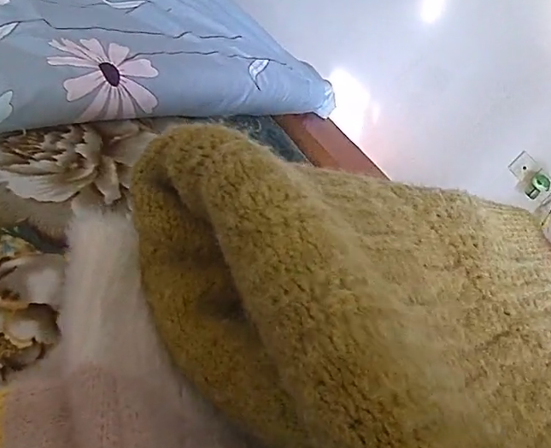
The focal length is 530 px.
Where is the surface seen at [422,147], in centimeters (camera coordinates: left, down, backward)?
(-53.2, -29.6, -190.5)

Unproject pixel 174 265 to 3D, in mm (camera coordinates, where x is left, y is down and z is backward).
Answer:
(33, 12, -167)

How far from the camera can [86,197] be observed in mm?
494

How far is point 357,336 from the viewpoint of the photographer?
116mm

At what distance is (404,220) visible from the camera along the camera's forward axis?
217 millimetres

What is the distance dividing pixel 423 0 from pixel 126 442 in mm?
2067

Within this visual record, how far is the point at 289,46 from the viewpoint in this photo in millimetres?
2336

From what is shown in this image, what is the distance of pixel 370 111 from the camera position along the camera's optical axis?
2.059 m

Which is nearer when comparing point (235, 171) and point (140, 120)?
point (235, 171)

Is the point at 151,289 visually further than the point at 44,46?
No

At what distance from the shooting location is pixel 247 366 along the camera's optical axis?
13.6cm

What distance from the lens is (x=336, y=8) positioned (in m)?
2.154

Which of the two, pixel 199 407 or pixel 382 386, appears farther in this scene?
pixel 199 407

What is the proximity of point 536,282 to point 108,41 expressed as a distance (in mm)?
572

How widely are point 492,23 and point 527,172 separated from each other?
572 millimetres

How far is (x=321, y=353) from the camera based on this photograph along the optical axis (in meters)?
0.114

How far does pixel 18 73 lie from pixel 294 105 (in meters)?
0.448

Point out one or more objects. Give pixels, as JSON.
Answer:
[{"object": "folded mustard-yellow knit sweater", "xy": [413, 343]}]
